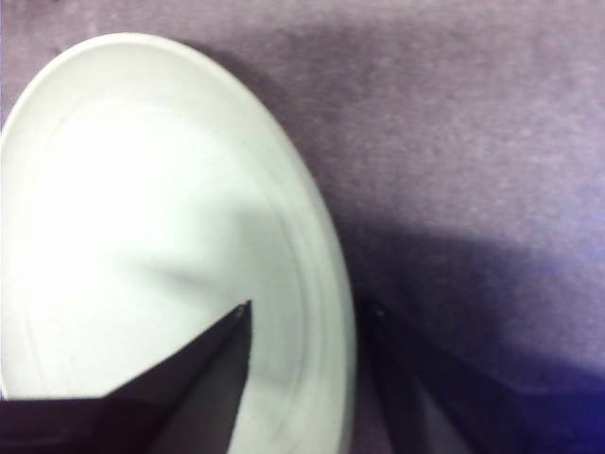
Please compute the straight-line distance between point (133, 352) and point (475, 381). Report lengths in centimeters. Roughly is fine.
16 centimeters

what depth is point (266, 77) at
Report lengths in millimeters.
146 millimeters

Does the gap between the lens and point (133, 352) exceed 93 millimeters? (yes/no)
yes

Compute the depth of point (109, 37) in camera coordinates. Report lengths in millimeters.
151 millimeters

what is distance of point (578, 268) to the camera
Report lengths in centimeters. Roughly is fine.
10 centimeters

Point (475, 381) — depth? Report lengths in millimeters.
84 millimeters

